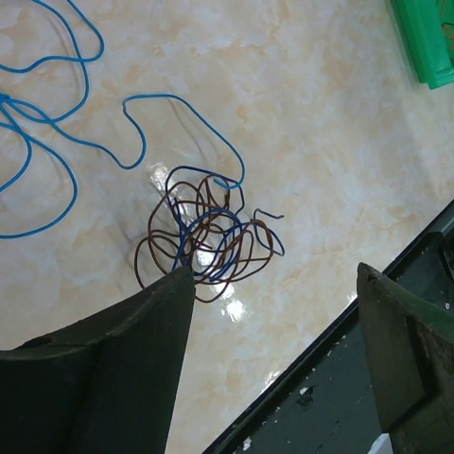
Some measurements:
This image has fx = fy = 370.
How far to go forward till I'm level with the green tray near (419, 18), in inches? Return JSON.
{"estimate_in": 13.9}

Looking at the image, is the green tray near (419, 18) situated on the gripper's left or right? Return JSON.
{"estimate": "right"}

